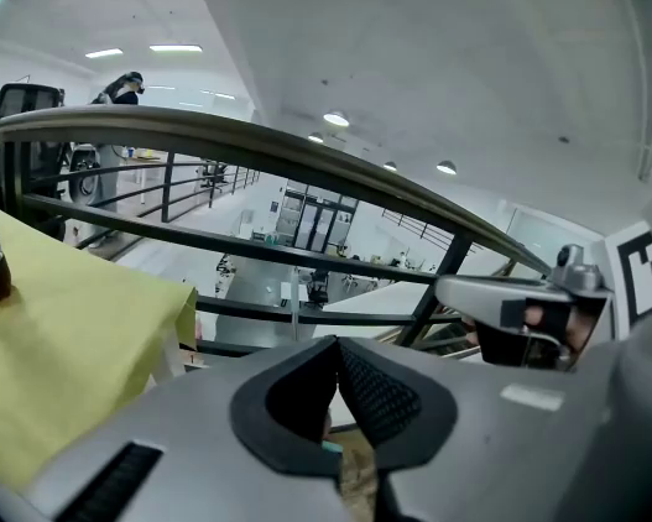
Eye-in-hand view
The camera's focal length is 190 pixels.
[INFO] closest to lens, the spot at pixel (295,176) or the spot at pixel (249,85): The spot at pixel (295,176)
[INFO] sensor-to-spot at pixel (501,238) distance: 20.8 in
[INFO] lens-to-spot at pixel (358,309) distance: 99.4 in
[INFO] the spot at pixel (415,202) camera range: 15.2 in
[INFO] Distance (the spot at pixel (249,85), the spot at pixel (358,309)): 156.6 in
[INFO] distance from camera to the spot at pixel (286,251): 15.9 in
[INFO] the spot at pixel (432,87) depth estimate: 86.9 in
